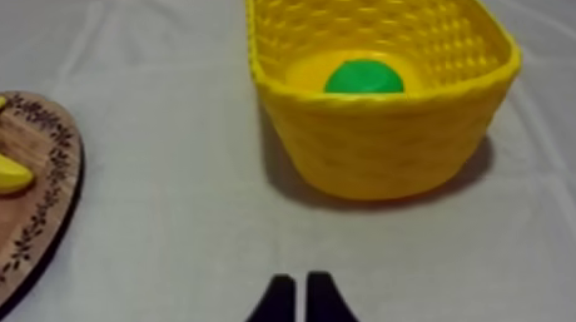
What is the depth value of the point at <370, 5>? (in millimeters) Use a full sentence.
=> The camera sees the point at <370, 5> at a depth of 439 millimeters.
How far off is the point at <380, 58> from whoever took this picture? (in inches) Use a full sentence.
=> The camera is separated from the point at <380, 58> by 18 inches.
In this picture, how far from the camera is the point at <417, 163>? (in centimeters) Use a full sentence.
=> The camera is separated from the point at <417, 163> by 30 centimeters.
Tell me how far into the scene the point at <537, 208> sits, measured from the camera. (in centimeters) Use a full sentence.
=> The point at <537, 208> is at a depth of 32 centimeters.
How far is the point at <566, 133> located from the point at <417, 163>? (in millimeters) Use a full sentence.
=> The distance of the point at <566, 133> from the point at <417, 163> is about 182 millimeters.
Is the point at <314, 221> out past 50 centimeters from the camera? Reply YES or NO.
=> NO
